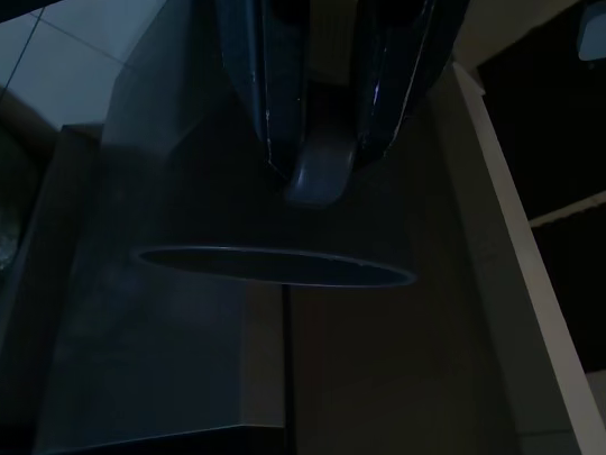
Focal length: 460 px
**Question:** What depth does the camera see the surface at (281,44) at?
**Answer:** Approx. 6.7 cm

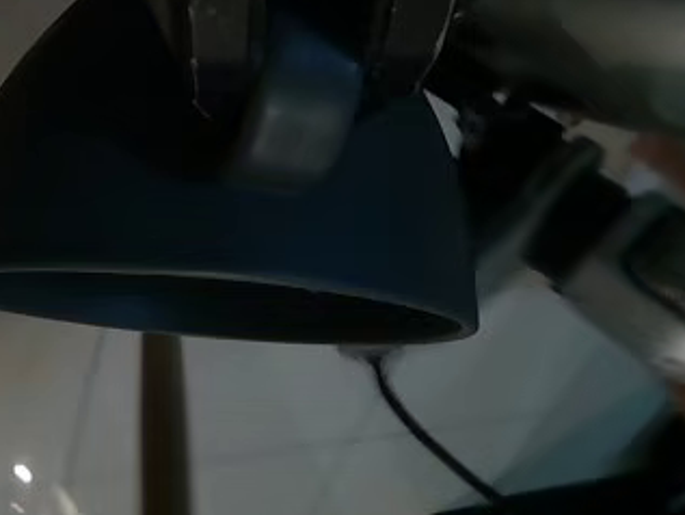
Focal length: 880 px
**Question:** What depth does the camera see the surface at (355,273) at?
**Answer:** Approx. 10.7 cm

